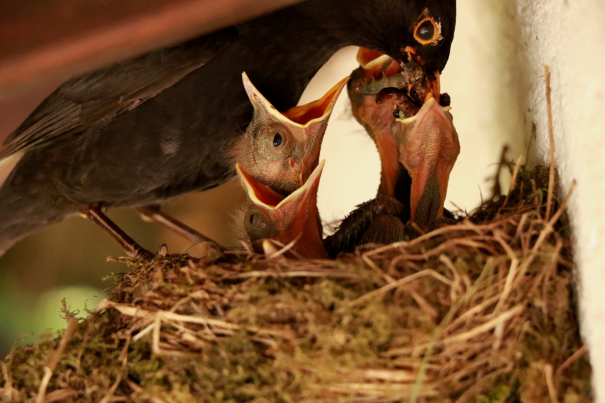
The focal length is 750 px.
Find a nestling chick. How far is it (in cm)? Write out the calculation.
Pixel: (427, 158)
Opposite edges: (427, 230), (428, 94)
Apparent size = √((428 − 427)² + (230 − 94)²) = 136 px
Real size ≈ 5.3 cm
Depth = focal length × real size / apparent size = 750 × 5.3 / 136 = 29.2 cm
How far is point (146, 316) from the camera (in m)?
0.250
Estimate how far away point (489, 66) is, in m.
0.338
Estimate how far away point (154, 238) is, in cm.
42.9
